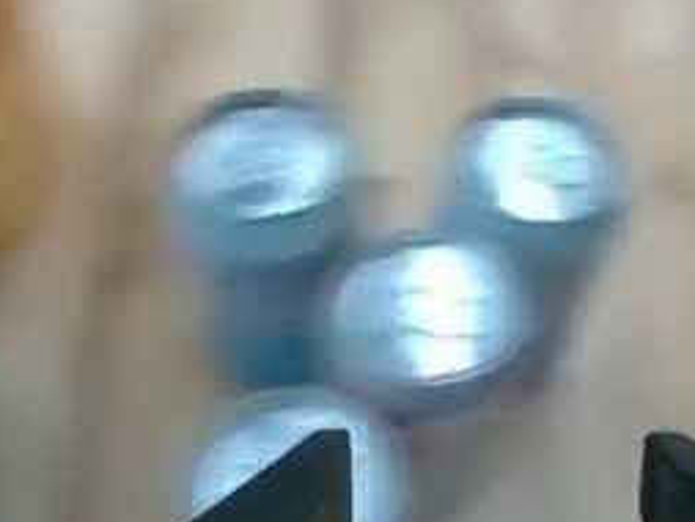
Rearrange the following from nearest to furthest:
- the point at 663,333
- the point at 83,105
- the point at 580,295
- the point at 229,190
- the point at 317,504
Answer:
the point at 317,504
the point at 229,190
the point at 580,295
the point at 663,333
the point at 83,105

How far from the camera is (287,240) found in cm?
27.9

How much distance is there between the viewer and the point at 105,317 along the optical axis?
401mm

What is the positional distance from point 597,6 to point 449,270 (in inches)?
12.02

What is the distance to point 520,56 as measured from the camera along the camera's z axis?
486mm

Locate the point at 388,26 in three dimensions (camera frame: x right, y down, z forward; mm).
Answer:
(24, -129, 499)

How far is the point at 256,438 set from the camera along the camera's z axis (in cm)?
23.9

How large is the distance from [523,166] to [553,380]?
0.13 metres

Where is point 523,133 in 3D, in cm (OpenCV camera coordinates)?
(5.9, -4.2, 29.7)

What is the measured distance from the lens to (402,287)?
0.26 metres

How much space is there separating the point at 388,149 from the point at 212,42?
4.67 inches

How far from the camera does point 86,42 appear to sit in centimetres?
49.2

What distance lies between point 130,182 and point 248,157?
16.6 centimetres

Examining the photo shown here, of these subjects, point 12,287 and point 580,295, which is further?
point 12,287

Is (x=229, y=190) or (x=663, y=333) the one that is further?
(x=663, y=333)

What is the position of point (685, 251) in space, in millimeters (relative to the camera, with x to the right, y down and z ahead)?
(162, -5, 415)

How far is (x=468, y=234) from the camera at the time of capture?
0.28 metres

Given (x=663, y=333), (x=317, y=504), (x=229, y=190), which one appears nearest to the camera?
(x=317, y=504)

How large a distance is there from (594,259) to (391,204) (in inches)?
6.09

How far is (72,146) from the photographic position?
0.45m

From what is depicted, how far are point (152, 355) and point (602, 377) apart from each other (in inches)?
7.70

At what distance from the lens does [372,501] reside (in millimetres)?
236
